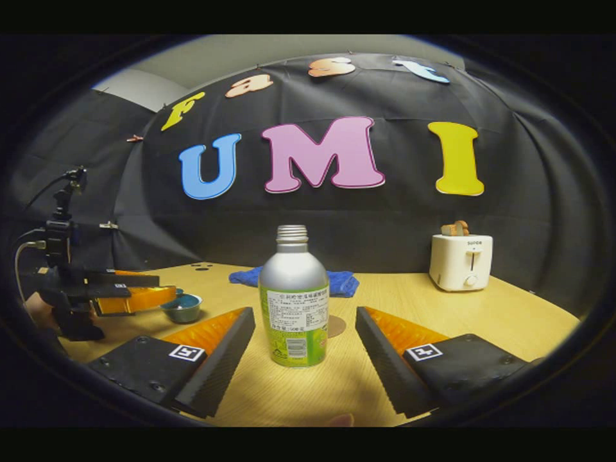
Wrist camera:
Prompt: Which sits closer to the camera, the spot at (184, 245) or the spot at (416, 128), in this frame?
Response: spot at (416, 128)

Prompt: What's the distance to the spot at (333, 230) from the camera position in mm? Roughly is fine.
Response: 634

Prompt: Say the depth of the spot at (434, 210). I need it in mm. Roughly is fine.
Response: 535

